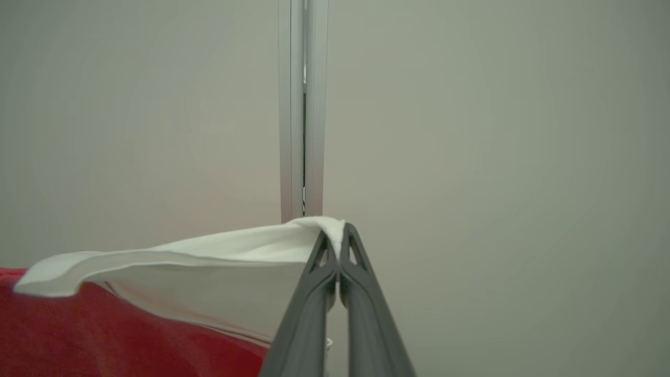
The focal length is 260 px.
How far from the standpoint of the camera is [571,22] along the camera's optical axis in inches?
13.19

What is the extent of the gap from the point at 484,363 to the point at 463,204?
30.3cm

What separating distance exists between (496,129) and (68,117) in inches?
28.71

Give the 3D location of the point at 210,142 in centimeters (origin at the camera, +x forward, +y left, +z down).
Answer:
(43.7, 21.0, -11.2)

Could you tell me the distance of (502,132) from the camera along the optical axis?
1.246 ft

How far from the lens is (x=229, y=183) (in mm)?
451

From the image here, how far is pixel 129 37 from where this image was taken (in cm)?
40.8

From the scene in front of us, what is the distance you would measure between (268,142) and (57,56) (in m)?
0.40

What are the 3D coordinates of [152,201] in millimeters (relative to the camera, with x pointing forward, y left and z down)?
(471, 335, -12)

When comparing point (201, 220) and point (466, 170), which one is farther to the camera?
point (201, 220)

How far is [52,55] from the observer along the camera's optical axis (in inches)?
16.62

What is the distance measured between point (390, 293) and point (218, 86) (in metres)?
0.46

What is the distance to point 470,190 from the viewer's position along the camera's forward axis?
405mm

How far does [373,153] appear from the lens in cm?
41.7

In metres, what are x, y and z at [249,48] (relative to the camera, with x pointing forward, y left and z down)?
(0.398, 0.132, -0.248)

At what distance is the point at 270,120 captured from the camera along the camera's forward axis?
42.0 centimetres

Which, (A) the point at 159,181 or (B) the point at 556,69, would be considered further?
(A) the point at 159,181

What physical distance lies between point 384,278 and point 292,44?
1.347ft

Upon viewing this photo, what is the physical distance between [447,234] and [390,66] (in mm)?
279

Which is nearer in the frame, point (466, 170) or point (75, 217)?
point (466, 170)

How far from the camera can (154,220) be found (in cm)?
47.9
